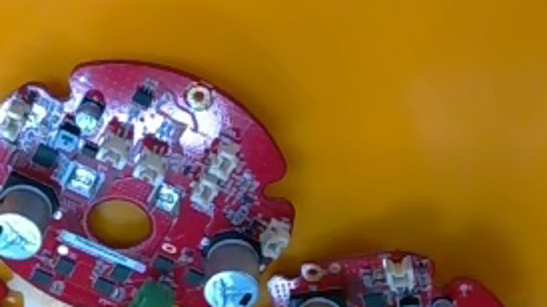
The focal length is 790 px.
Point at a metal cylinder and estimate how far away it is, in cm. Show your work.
Location: (20, 222)
Edge pixels: (4, 255), (37, 189)
Apparent size = sqrt((37 - 4)^2 + (255 - 189)^2) = 74 px
Actual size ≈ 2.0 cm
Depth = focal length * actual size / apparent size = 790 * 2.0 / 74 = 21.4 cm
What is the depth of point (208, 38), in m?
0.222
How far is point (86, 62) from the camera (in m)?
0.211
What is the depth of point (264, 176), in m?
0.223
